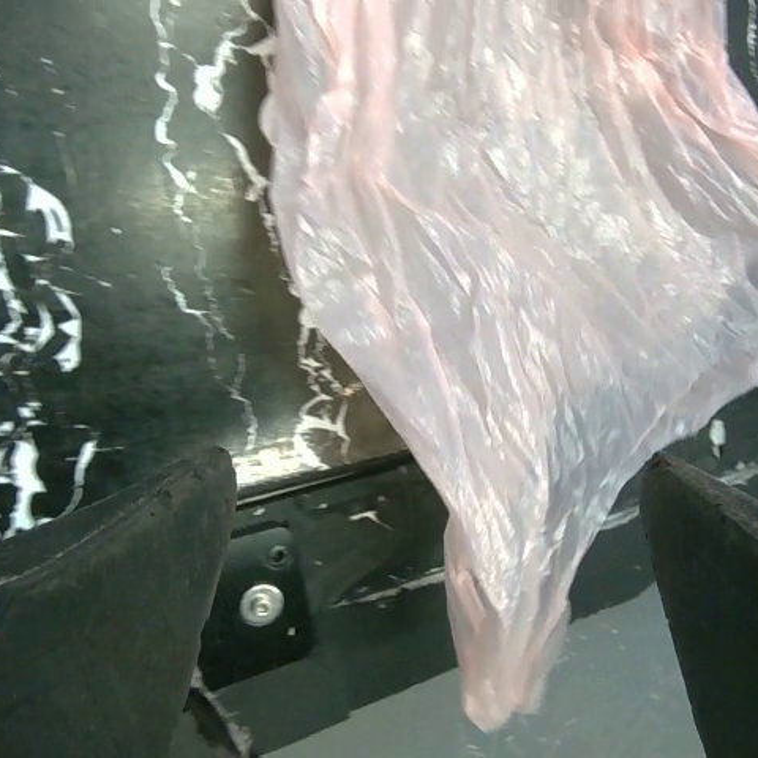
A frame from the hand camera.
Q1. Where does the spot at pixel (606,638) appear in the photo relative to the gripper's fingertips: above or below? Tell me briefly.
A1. In the photo, the spot at pixel (606,638) is below the gripper's fingertips.

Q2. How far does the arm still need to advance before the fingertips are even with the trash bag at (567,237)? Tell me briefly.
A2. The gripper's remaining advance to be level with the trash bag at (567,237) is 19.9 cm.

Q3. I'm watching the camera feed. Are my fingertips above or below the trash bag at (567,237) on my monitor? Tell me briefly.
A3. In the 2D image, the fingertips are below the trash bag at (567,237).

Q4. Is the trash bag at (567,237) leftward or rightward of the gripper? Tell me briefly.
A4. For alignment with the trash bag at (567,237), the direction of travel is right.

